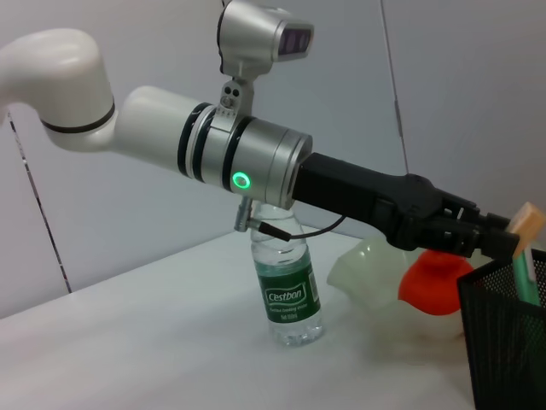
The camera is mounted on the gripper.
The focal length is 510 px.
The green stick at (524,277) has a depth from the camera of 0.374 m.
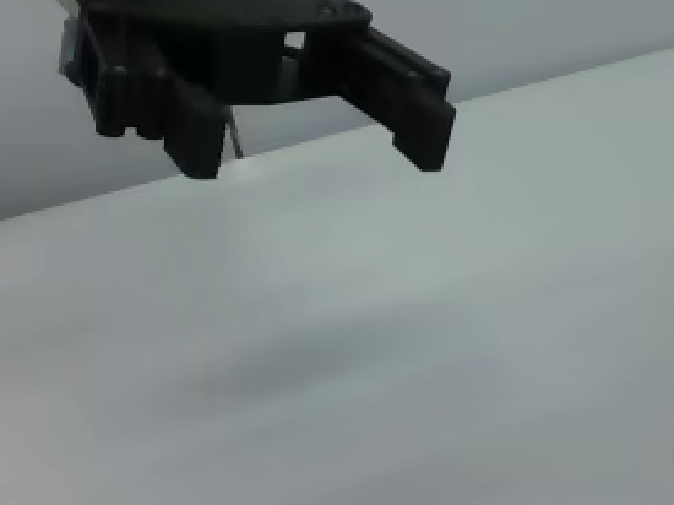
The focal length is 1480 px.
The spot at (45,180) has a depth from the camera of 0.896 m.
